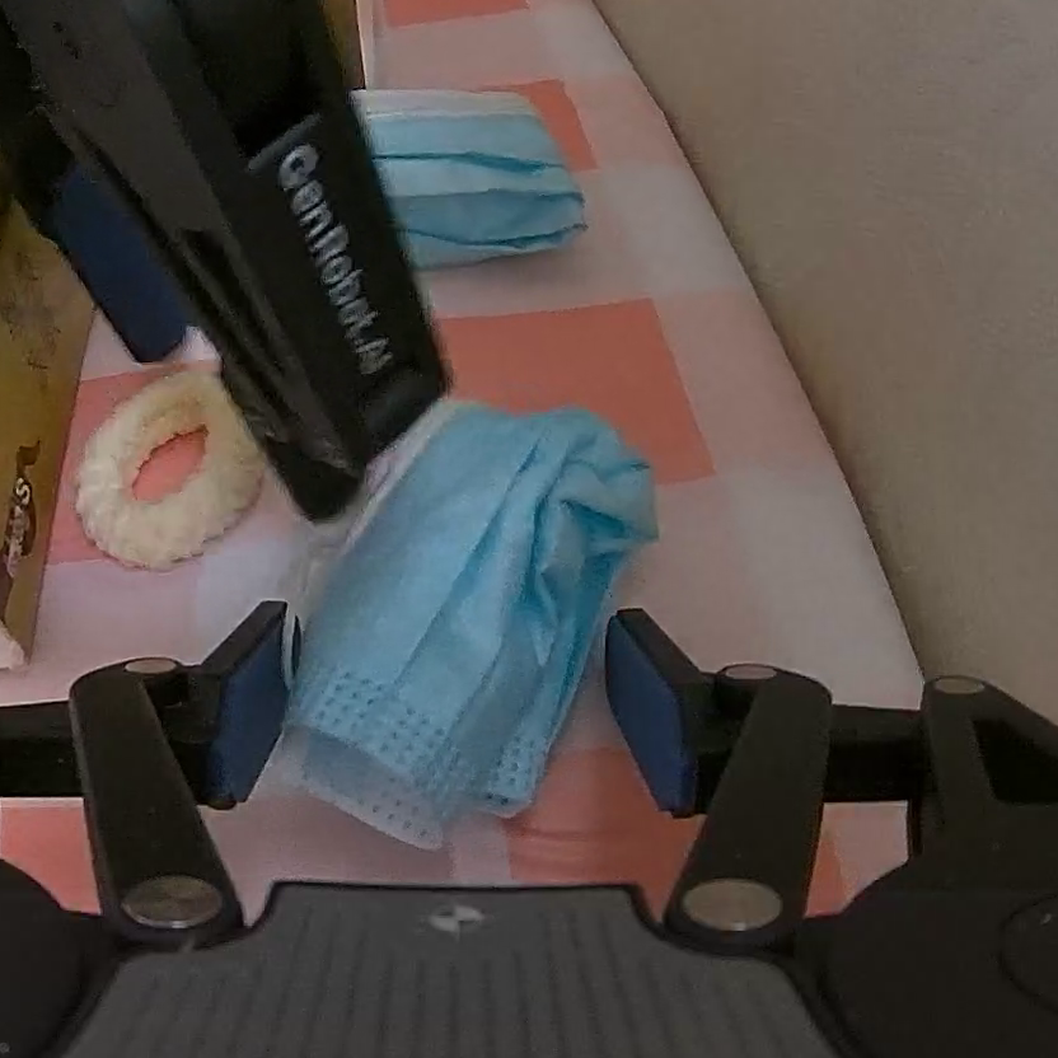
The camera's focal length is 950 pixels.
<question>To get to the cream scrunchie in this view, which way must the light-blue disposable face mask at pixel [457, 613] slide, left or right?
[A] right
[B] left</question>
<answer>B</answer>
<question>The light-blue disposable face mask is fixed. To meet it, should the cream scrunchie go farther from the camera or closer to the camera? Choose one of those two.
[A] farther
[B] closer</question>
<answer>B</answer>
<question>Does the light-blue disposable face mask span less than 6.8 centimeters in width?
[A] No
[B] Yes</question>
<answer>B</answer>
